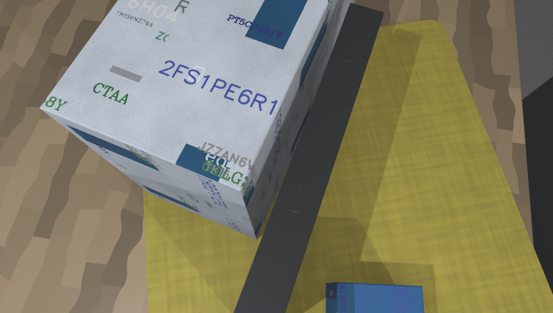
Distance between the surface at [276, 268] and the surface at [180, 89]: 3.8 inches
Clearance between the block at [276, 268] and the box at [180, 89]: 0.3 inches
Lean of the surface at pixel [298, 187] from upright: 90°
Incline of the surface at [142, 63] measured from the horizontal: 0°
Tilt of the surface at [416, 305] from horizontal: 0°
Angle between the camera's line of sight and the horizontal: 70°
